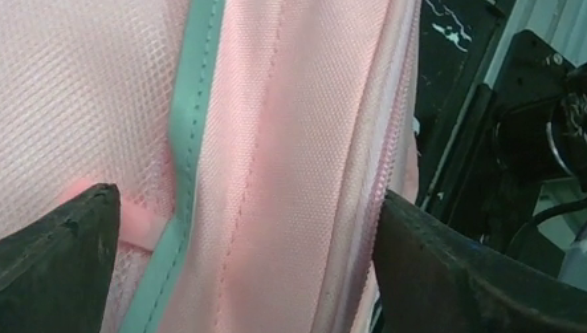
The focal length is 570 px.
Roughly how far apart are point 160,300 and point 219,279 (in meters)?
0.016

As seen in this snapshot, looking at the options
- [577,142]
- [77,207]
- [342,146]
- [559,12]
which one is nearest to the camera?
[77,207]

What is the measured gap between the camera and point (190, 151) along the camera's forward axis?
0.510 ft

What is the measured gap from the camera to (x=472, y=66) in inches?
18.50

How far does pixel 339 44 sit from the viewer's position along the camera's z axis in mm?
151

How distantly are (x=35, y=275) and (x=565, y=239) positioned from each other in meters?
0.479

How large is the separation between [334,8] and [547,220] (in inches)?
15.19

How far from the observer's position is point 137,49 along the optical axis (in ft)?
0.524

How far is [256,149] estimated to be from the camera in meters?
0.159

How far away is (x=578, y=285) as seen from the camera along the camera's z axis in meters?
0.489

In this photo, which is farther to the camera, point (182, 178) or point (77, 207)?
point (182, 178)

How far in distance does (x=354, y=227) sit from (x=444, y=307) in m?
0.046

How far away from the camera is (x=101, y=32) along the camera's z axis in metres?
0.157

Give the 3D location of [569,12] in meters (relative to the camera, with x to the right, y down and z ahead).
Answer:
(0.248, -0.139, 0.526)

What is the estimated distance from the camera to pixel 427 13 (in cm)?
45.7

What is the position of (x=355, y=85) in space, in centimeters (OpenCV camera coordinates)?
(1.5, -2.1, 14.5)

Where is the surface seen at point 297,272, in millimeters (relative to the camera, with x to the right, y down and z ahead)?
(1, 26, 145)

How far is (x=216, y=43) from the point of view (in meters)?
0.160

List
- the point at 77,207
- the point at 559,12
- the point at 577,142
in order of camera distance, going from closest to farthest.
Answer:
the point at 77,207, the point at 577,142, the point at 559,12

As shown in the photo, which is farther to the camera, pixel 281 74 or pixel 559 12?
pixel 559 12

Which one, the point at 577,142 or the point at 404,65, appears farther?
the point at 577,142

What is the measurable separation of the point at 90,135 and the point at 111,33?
30 millimetres

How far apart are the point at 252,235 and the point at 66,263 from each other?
60 millimetres
